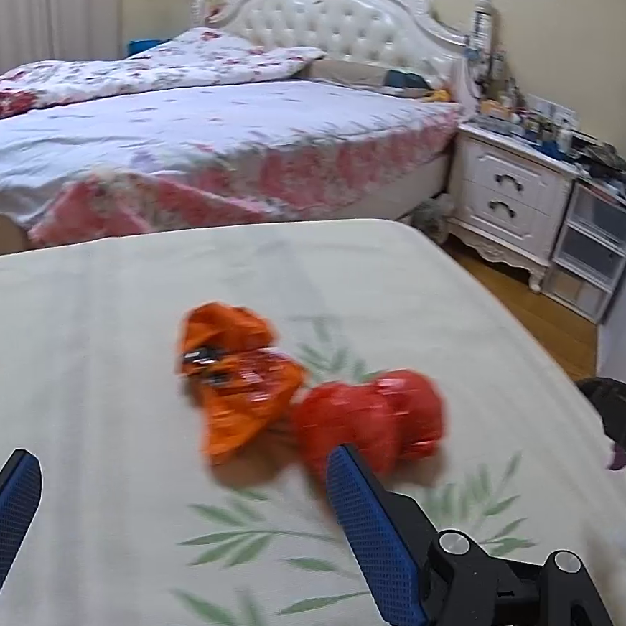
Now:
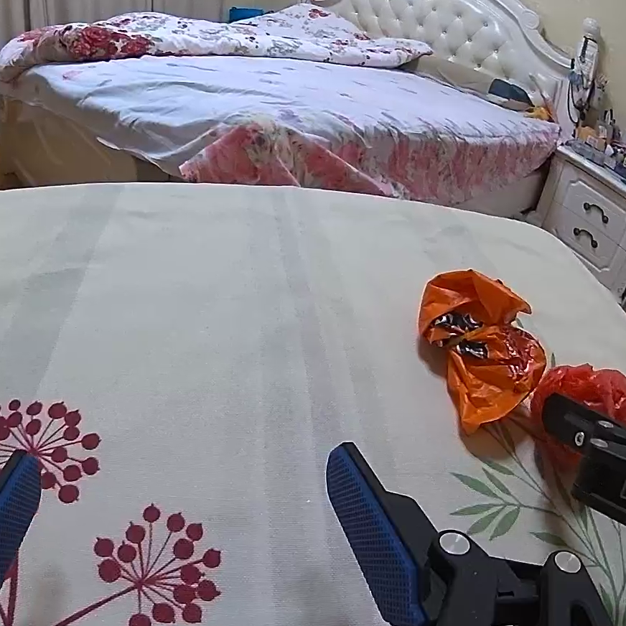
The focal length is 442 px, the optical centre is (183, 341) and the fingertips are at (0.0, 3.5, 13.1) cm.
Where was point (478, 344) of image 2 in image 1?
[223, 374]
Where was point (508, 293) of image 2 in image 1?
[243, 320]
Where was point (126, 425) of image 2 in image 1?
out of view
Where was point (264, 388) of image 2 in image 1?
[22, 441]
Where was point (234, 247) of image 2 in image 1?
[31, 313]
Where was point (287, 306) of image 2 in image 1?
[59, 364]
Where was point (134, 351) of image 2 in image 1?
out of view
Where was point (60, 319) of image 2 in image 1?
out of view
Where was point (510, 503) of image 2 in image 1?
[259, 530]
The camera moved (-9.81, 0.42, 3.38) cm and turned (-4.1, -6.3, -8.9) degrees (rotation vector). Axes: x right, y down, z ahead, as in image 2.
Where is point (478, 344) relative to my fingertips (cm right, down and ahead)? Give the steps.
Match in image 1: (223, 374)
Lens distortion: too large to triangulate
Depth by eye: about 17.2 cm
Right of the camera: about 13.7 cm
Down from the camera: about 0.2 cm
Offset = (right, down, depth) - fingertips = (13.7, 0.2, 17.2) - (0.0, 3.5, 13.1) = (13.7, -3.3, 4.1) cm
If I closed now, would that point be between the fingertips? no
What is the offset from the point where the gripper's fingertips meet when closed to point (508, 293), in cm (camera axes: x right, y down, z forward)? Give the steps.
Match in image 1: (243, 320)
Lens distortion: too large to triangulate
Depth by eye: about 16.3 cm
Right of the camera: about 15.1 cm
Down from the camera: about -2.2 cm
Offset = (right, down, depth) - fingertips = (15.1, -2.2, 16.3) - (0.0, 3.5, 13.1) = (15.1, -5.7, 3.2) cm
If I closed now, would that point be between the fingertips? no
